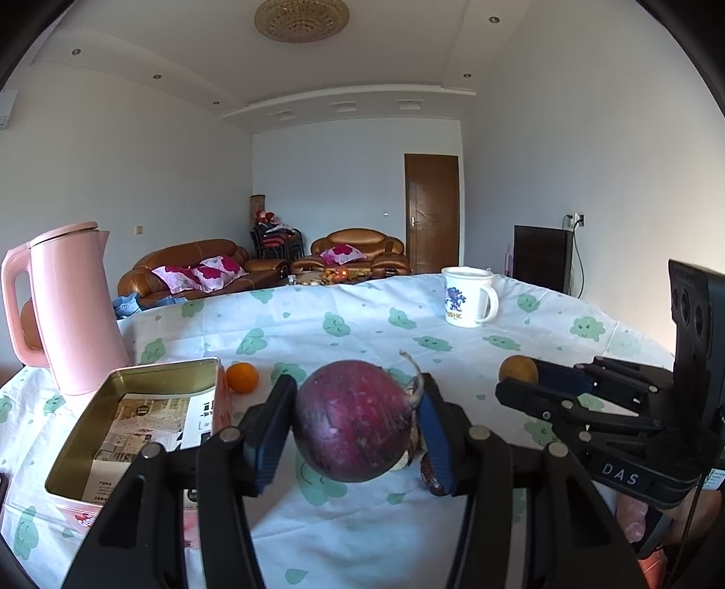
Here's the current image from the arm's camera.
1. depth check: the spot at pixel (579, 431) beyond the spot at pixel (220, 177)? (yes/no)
no
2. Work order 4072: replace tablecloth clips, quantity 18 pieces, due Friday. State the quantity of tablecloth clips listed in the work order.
18 pieces
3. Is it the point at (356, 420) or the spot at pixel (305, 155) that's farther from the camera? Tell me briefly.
Probably the spot at pixel (305, 155).
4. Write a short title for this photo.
Gripper at work in a living room
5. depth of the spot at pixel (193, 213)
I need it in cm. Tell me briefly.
298 cm or so.
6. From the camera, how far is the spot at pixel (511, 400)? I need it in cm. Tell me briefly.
14 cm, roughly.
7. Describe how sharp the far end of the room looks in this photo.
The far end of the room is reasonably clear, with the furniture and door easy to make out.
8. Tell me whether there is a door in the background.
Yes, there is a brown door in the background.
